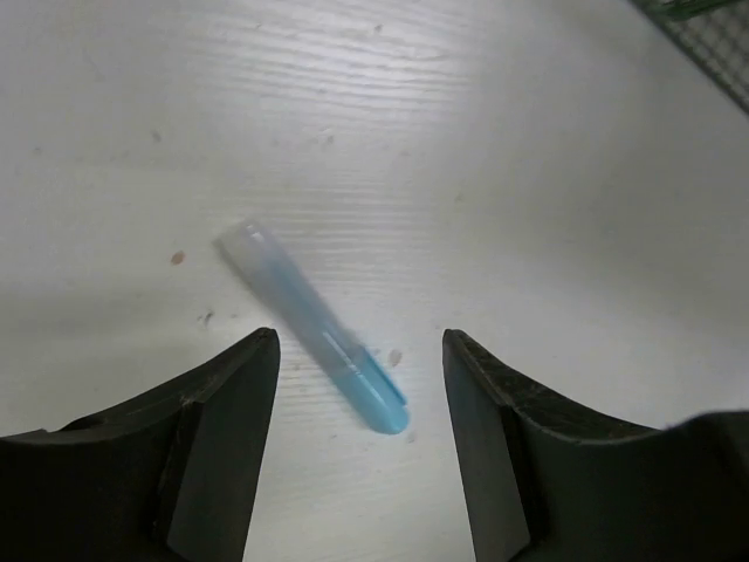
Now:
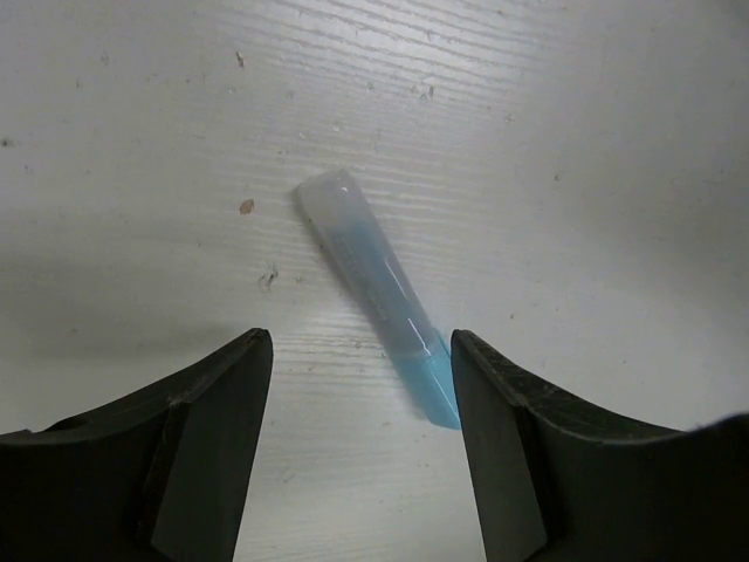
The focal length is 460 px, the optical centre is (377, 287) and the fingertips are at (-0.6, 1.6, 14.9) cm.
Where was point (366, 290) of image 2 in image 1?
[292, 319]
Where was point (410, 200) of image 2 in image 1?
[325, 235]
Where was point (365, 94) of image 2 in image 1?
[272, 149]
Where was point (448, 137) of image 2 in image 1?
[352, 177]
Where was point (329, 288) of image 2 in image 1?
[261, 320]
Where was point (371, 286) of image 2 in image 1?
[294, 315]
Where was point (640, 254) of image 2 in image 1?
[547, 259]
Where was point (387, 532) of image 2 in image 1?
[351, 538]
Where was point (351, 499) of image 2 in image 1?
[312, 510]
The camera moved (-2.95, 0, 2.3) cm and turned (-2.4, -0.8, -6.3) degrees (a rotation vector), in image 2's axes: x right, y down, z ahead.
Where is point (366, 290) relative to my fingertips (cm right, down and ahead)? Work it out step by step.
Same point in image 1: (292, 319)
Lens distortion: small
Corrected for the turn = (292, 319) rotated by (2.4, 0.8, 6.3) degrees = (297, 291)
Parallax in x = 297 - 366 = -69 px
Pixels from centre = 297 - 377 = -80 px
Depth = (focal length * move right - pixels from centre * move ahead) / parallax = (460 * (-2.95) - (-80) * 2.3) / (-69) = (-1357 - (-184)) / (-69) = -1173 / (-69) = 17.0 cm
Right of the camera = (x - centre x) * depth / focal length = (366 - 377) * 17.0 / 460 = -0.4 cm
Down from the camera = (y - centre y) * depth / focal length = (290 - 287) * 17.0 / 460 = 0.1 cm
Offset = (right, down, depth) - fingertips = (-0.4, 0.1, 17.0) - (-0.6, 1.6, 14.9) = (0.2, -1.5, 2.1) cm
If I closed now, would that point be between the fingertips? no
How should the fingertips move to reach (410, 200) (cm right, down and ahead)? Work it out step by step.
Same point in image 1: (325, 235)
Lens distortion: small
Corrected for the turn = (325, 235) rotated by (2.4, 0.8, 6.3) degrees = (338, 210)
Parallax in x = 338 - 410 = -72 px
Pixels from centre = 338 - 377 = -39 px
Depth = (focal length * move right - pixels from centre * move ahead) / parallax = (460 * (-2.95) - (-39) * 2.3) / (-72) = (-1357 - (-89.7)) / (-72) = -1267.3 / (-72) = 17.6 cm
Right of the camera = (x - centre x) * depth / focal length = (410 - 377) * 17.6 / 460 = 1.3 cm
Down from the camera = (y - centre y) * depth / focal length = (200 - 287) * 17.6 / 460 = -3.3 cm
Offset = (right, down, depth) - fingertips = (1.3, -3.3, 17.6) - (-0.6, 1.6, 14.9) = (1.9, -4.9, 2.7) cm
If I closed now, would that point be between the fingertips? no
